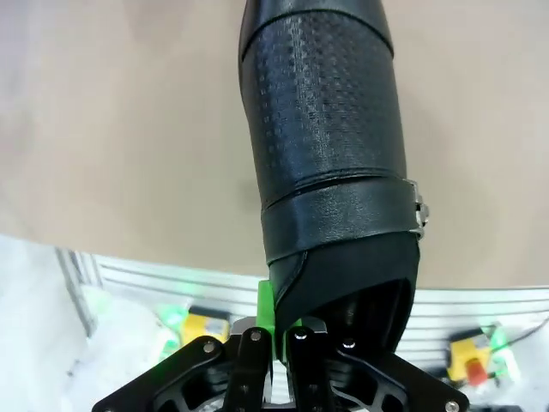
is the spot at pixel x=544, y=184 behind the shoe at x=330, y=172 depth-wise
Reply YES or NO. YES
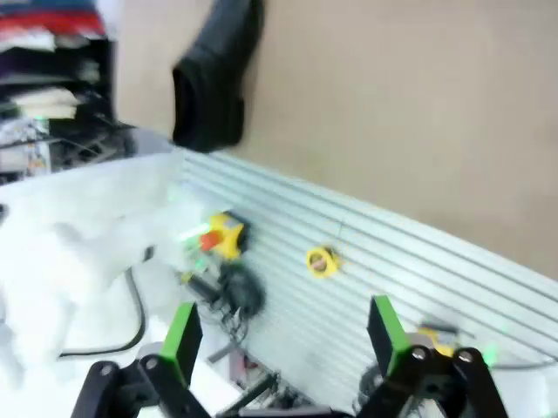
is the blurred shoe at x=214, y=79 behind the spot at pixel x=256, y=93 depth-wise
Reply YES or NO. NO
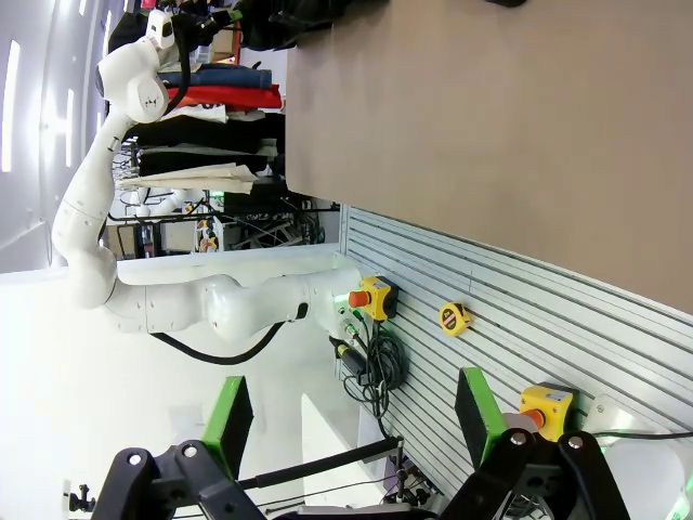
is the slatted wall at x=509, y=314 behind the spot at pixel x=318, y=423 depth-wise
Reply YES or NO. NO
